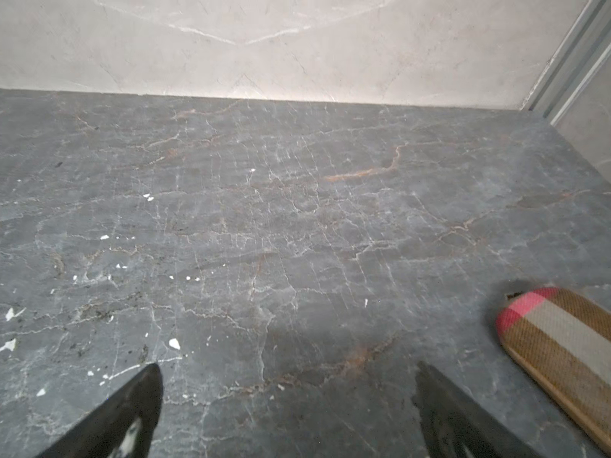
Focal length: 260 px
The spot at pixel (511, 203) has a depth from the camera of 256 millimeters.
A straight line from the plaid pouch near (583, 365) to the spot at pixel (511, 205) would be 150 millimeters long.
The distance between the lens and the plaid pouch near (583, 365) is 141 millimeters.
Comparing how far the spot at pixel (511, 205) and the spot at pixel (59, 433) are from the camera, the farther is the spot at pixel (511, 205).
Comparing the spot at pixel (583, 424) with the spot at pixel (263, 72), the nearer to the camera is the spot at pixel (583, 424).
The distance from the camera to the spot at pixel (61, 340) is 163 millimeters.
